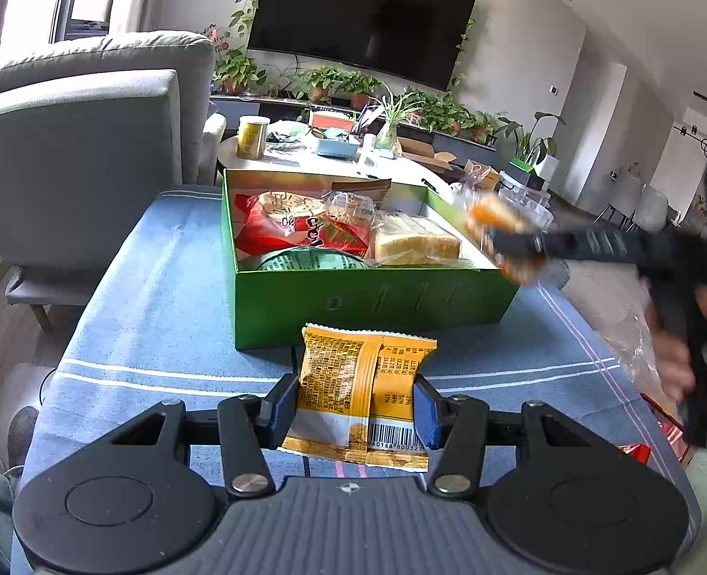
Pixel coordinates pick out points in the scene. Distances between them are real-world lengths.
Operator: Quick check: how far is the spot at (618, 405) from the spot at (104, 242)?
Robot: 88.4 cm.
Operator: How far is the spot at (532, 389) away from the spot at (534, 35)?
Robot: 345.8 cm.
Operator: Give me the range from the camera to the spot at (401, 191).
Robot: 44.7 cm.
